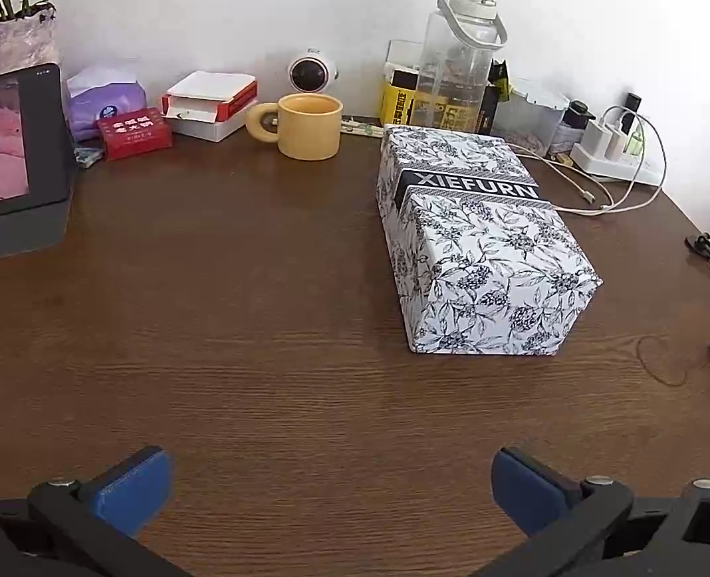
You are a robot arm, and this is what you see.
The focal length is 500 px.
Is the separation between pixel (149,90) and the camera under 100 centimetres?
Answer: Yes.
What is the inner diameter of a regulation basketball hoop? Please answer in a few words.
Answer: 18 inches (about 46 centimetres)
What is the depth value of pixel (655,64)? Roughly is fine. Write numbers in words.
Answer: Eighty centimetres.
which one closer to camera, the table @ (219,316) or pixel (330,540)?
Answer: Pixel (330,540).
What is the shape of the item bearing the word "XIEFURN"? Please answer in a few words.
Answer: A rectangular box
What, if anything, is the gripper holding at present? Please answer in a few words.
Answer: Nothing at all
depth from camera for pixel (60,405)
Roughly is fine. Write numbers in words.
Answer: Thirty-five centimetres.
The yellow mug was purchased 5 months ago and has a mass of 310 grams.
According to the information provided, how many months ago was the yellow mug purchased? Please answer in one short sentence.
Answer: The yellow mug was purchased 5 months ago.
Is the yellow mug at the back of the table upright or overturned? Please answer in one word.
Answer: Upright
